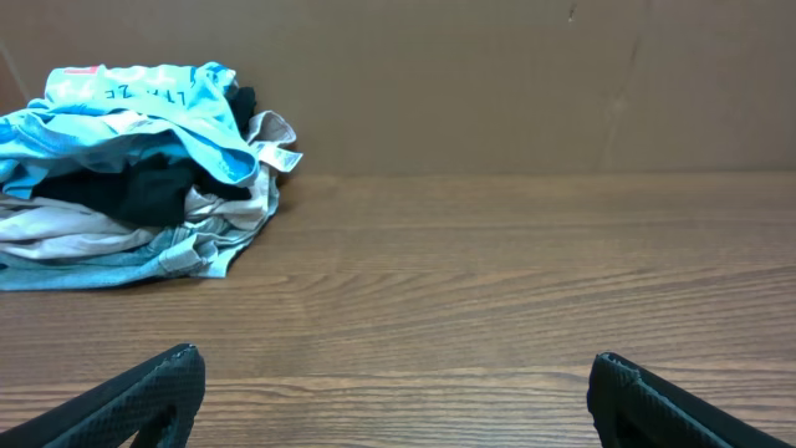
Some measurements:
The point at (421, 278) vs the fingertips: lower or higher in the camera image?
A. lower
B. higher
B. higher
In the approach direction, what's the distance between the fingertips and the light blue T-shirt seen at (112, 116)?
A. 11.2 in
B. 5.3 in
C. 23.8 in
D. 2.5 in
A. 11.2 in
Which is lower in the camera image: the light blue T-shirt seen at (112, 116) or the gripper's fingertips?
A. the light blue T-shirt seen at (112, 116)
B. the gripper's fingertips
B. the gripper's fingertips
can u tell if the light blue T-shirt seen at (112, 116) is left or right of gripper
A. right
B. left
B. left
